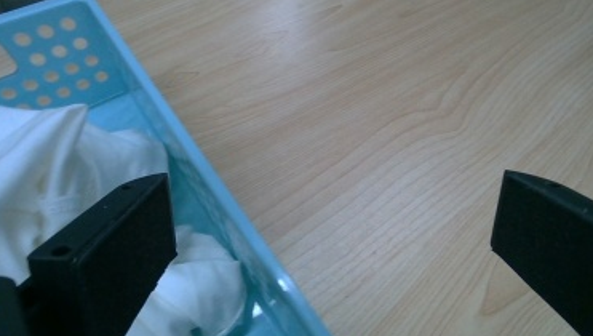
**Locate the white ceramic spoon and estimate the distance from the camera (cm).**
I can't find the white ceramic spoon in this picture.

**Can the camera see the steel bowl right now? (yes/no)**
No

**Length of the straight line joining the point at (378, 176) and the point at (205, 218)? [cm] Tell me briefly.**
About 12 cm, straight-line.

**What's the range from the camera to the point at (424, 296)? [cm] Answer in a sentence.**
The depth is 20 cm.

